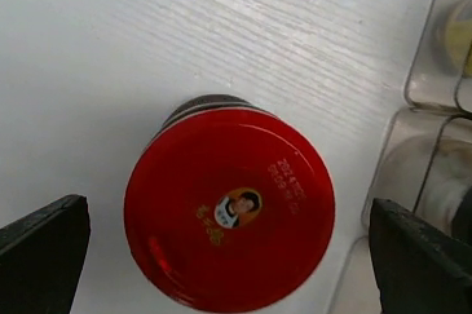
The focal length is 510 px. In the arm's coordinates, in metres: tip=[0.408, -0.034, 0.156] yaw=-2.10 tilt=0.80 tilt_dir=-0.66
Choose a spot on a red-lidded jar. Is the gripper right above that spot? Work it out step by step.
Red-lidded jar: at (228, 207)
Going straight down, the gripper lands at: (225, 204)
Gap right in the picture ≈ 0.001 m
Gap up in the picture ≈ 0.000 m
Picture right, in the arm's axes = (cos(yaw), sin(yaw)) = (cos(-2.10), sin(-2.10)) = (-0.505, -0.863)
Picture up, in the arm's axes = (-sin(yaw), cos(yaw)) = (0.863, -0.505)
Move = gap right × picture right + gap up × picture up = 0.001 × (-0.505, -0.863) + 0.000 × (0.863, -0.505) = (-0.001, -0.001) m
Target = tip + move = (0.408, -0.034) + (-0.001, -0.001) = (0.407, -0.035) m
Length of the move = √((-0.001)² + (-0.001)²) = 0.001 m
Lined up (within 0.02 m)? 0.001 < 0.02, so yes
